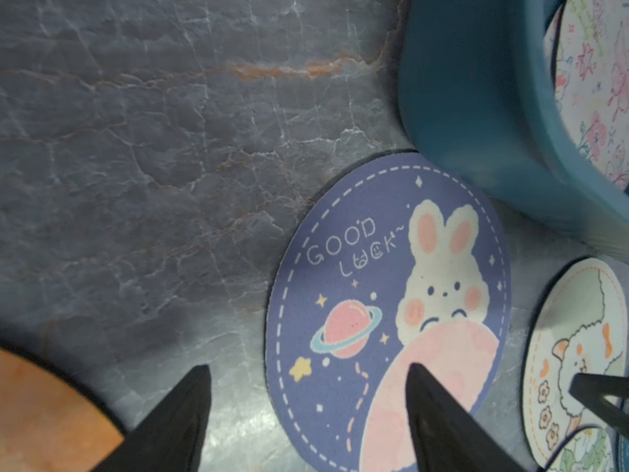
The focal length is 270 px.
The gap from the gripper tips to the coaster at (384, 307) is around 3 inches.
